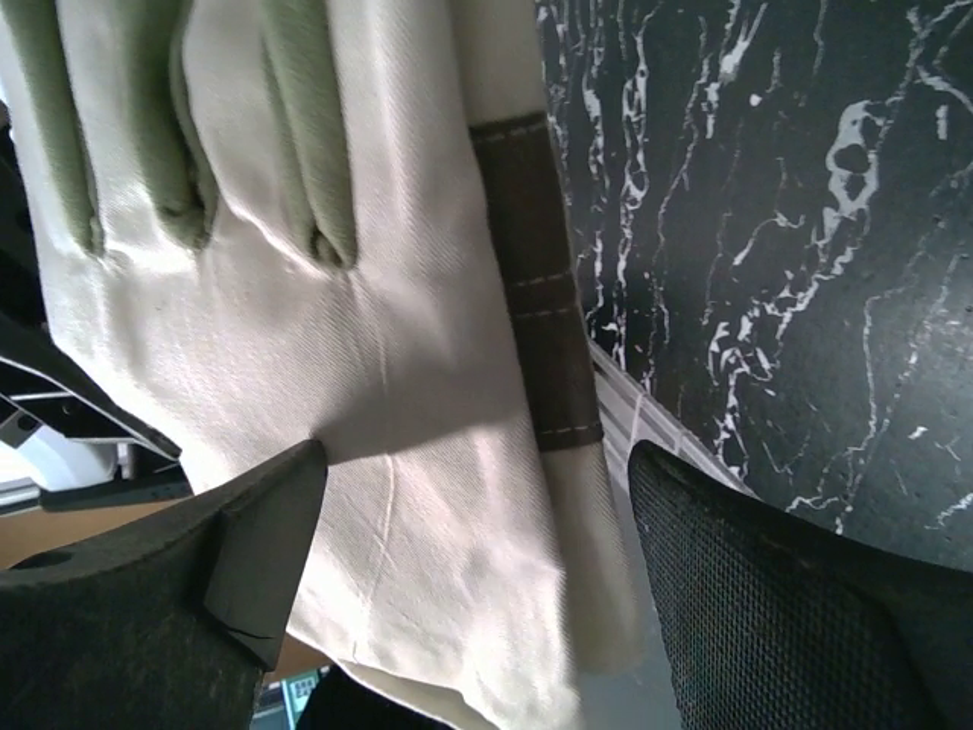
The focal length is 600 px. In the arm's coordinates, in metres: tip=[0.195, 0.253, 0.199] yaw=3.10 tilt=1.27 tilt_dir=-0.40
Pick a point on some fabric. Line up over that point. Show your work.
Fabric: pixel (262, 297)
Going straight down, the gripper lands at: (477, 450)
Gap right in the image: about -0.015 m
Gap up in the image: about 0.040 m
Image right, in the arm's axes = (cos(yaw), sin(yaw)) = (cos(3.10), sin(3.10)) = (-0.999, 0.042)
Image up, in the arm's axes = (-sin(yaw), cos(yaw)) = (-0.042, -0.999)
Move = gap right * image right + gap up * image up = -0.015 * (-0.999, 0.042) + 0.040 * (-0.042, -0.999) = (0.013, -0.041) m
Target = tip + move = (0.195, 0.253) + (0.013, -0.041) = (0.208, 0.212) m
Distance to move = sqrt(0.013^2 + (-0.041)^2) = 0.043 m
Lined up before the move (within 0.02 m)? 0.043 >= 0.02, so no
